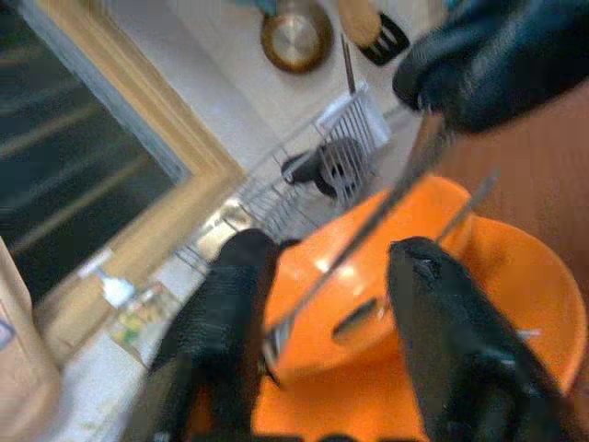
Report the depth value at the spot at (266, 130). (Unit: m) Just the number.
0.858
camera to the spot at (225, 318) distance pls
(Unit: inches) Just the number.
2.5
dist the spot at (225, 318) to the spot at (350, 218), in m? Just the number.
0.295
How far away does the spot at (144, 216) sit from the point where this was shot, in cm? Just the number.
65.3
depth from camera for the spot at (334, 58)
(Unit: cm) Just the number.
74.2
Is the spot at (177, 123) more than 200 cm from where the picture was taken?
No.
